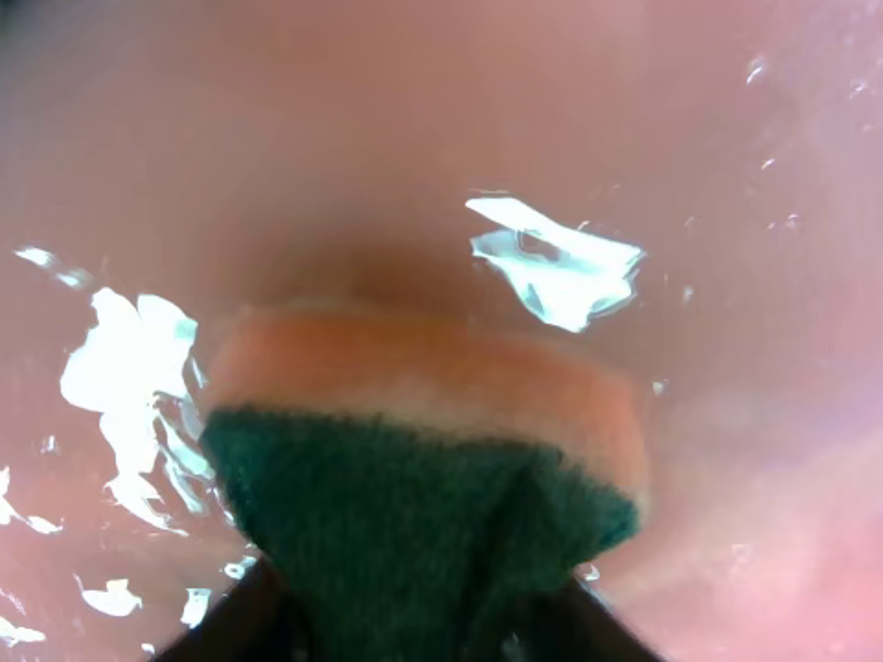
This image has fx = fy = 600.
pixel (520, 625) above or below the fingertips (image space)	below
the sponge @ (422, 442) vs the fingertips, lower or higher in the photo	higher
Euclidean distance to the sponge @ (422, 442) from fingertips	30mm
